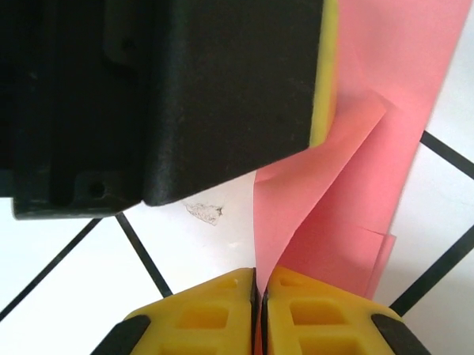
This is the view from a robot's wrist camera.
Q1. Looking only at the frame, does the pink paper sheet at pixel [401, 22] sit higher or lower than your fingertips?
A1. Higher

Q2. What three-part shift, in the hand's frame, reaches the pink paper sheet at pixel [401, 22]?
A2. Right by 0.052 metres, up by 0.070 metres, forward by 0.057 metres

